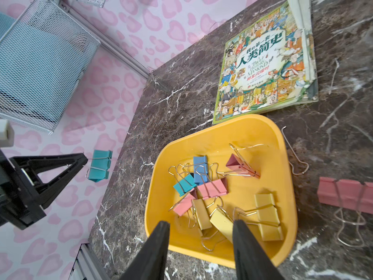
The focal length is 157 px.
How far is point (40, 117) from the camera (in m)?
0.446
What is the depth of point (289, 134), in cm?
23.1
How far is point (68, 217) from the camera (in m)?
0.568
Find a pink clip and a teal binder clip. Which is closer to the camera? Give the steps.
Pink clip: pixel (353, 196), depth: about 15.1 cm
Teal binder clip: pixel (99, 167), depth: about 25.4 cm
Depths: 15.1 < 25.4
Closer: pink clip
